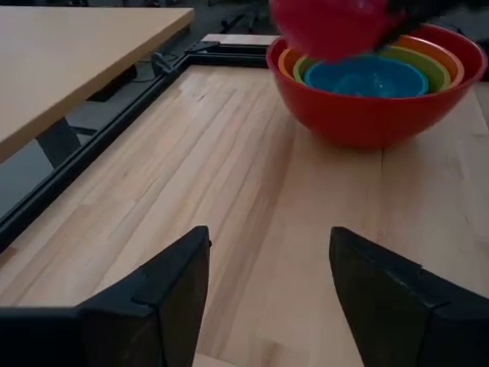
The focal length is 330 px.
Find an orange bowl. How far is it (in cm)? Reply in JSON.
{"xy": [449, 60], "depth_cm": 41.7}
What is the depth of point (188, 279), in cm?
7.7
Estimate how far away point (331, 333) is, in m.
0.272
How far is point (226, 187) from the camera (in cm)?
41.7
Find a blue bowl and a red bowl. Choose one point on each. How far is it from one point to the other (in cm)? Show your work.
Blue bowl: at (368, 75), depth ≈ 47.4 cm
Red bowl: at (359, 121), depth ≈ 36.2 cm
Offset in the image plane ≈ 10.2 cm
Depth offset = 47.4 - 36.2 = 11.2 cm
Distance = sqrt(offset in the image plane^2 + depth offset^2) = sqrt(10.2^2 + 11.2^2) = 15.1 cm
